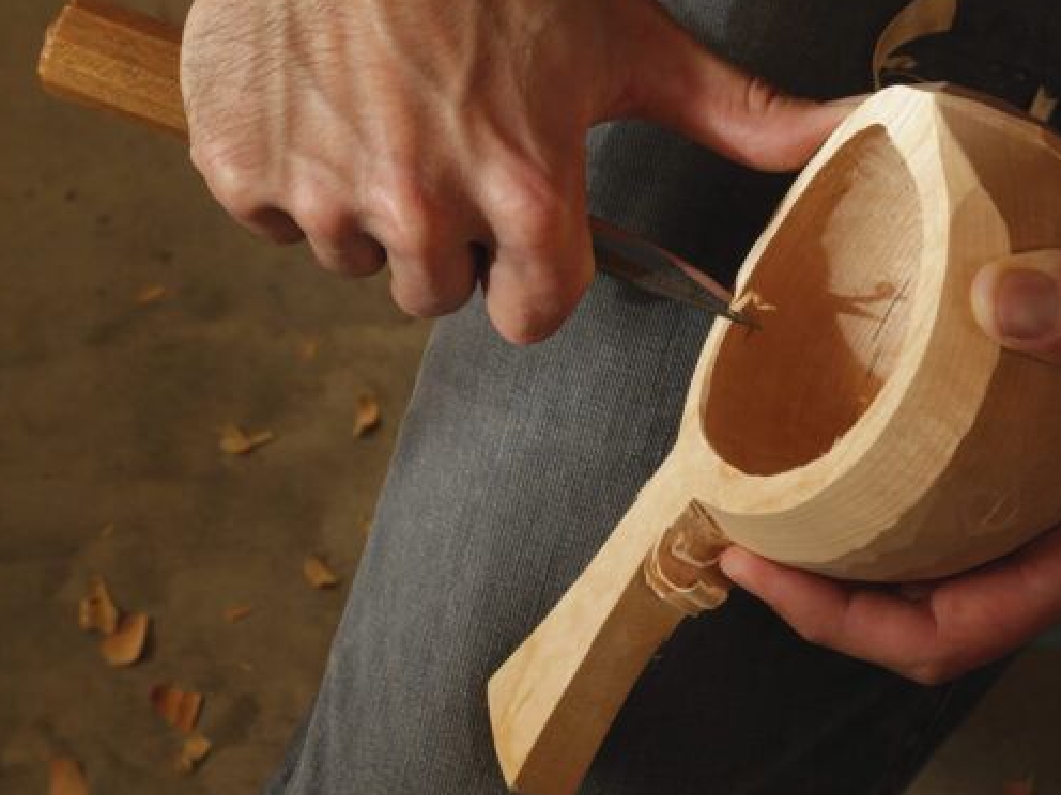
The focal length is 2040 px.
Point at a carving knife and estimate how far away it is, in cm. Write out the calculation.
Position in the image: (155, 97)
Edge pixels: (45, 33), (751, 321)
Apparent size = √((751 - 45)² + (321 - 33)²) = 762 px
Actual size ≈ 18.2 cm
Depth = focal length · actual size / apparent size = 2040 · 18.2 / 762 = 48.7 cm
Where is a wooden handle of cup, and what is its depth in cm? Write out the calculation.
Position in the image: (602, 640)
Edge pixels: (508, 785), (692, 503)
Apparent size = √((692 - 508)² + (785 - 503)²) = 337 px
Actual size ≈ 8.5 cm
Depth = focal length · actual size / apparent size = 2040 · 8.5 / 337 = 51.5 cm
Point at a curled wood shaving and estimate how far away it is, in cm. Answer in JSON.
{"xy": [914, 26], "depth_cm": 54.6}
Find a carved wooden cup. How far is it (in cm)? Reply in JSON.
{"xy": [841, 409], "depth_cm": 51.2}
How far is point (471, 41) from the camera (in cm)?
49.2
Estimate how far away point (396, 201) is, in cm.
47.7
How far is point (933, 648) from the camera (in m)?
0.506
